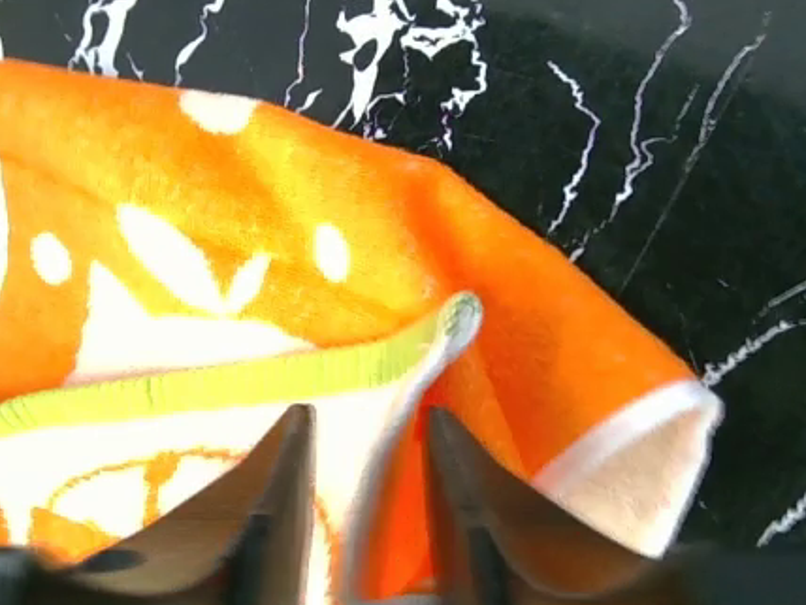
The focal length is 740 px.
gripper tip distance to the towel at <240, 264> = 85 mm.
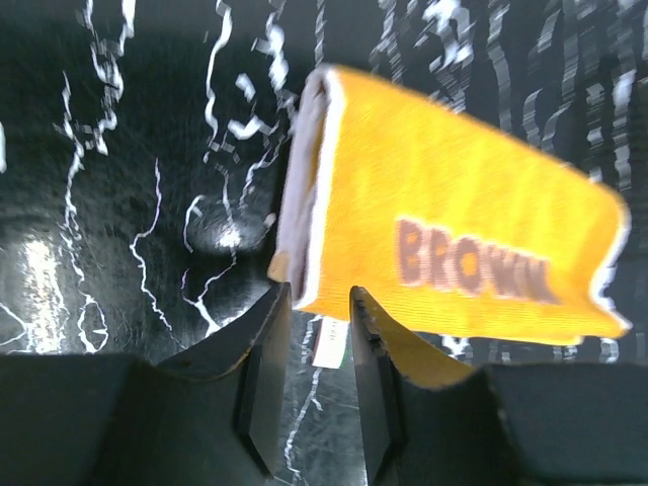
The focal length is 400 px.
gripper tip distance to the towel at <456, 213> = 117 mm.
